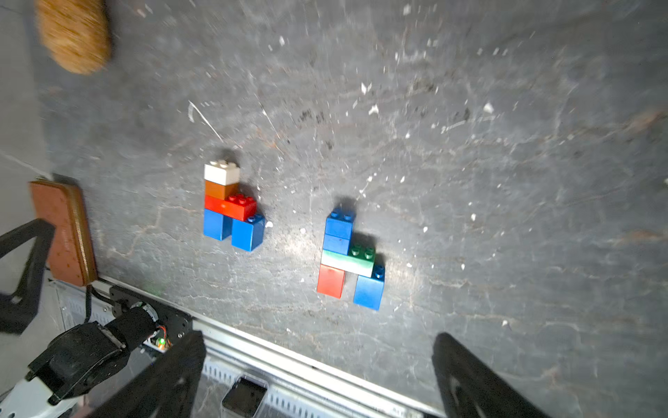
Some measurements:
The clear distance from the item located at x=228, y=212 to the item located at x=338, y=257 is 3.5 inches.
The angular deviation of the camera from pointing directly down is 20°.
